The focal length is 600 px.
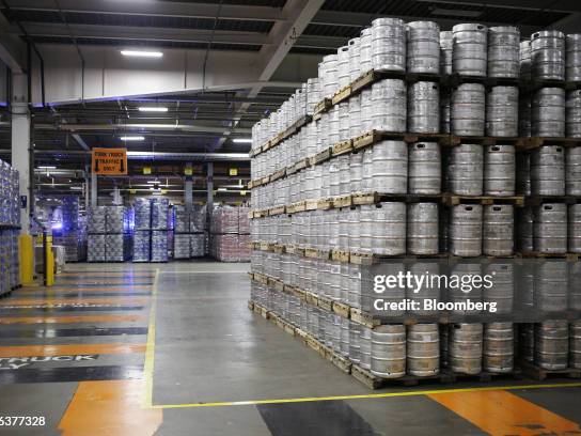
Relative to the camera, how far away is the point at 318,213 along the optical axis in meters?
8.06

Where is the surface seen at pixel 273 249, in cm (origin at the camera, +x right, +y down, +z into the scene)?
(-28, 54, 1031)

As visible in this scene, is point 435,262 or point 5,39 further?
point 5,39

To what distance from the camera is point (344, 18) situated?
1351cm

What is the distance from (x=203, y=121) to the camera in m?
25.0

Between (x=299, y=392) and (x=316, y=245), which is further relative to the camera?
(x=316, y=245)

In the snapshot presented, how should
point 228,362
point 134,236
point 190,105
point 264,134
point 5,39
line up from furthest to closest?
point 134,236
point 190,105
point 5,39
point 264,134
point 228,362

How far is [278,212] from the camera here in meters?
10.1

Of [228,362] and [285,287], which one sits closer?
[228,362]

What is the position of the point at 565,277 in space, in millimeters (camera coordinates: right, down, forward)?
(3083, 664, 6703)

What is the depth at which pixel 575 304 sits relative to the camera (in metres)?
6.76

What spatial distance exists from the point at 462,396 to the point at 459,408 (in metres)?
0.40

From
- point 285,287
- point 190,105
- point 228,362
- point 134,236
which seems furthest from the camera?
point 134,236

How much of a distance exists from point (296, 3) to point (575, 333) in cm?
890

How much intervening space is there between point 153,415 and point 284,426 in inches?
49.1

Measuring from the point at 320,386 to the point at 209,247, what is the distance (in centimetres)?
2613

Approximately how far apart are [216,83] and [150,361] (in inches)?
434

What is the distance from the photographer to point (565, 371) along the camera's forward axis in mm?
6637

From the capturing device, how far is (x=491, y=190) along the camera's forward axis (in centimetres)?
655

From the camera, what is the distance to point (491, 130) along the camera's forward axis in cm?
663

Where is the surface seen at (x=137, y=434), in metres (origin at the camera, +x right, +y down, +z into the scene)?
(-1.26, 1.77, 4.97)

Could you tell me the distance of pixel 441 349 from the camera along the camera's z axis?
662 centimetres

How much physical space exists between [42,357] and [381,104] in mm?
5475
